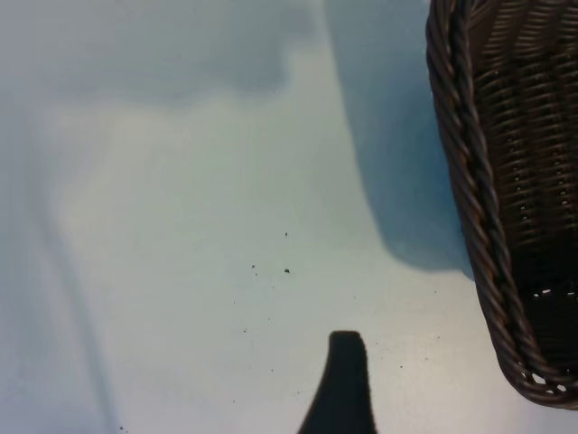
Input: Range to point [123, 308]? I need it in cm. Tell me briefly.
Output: The estimated depth of point [123, 308] from the camera is 36.1 cm.
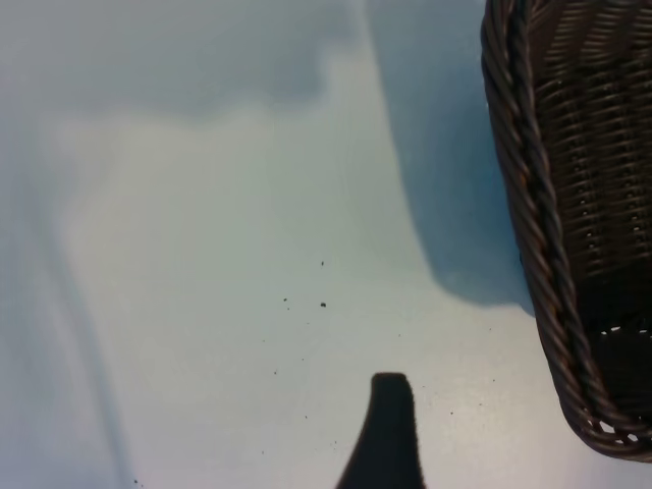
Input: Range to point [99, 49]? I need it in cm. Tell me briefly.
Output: The estimated depth of point [99, 49] from the camera is 35.5 cm.
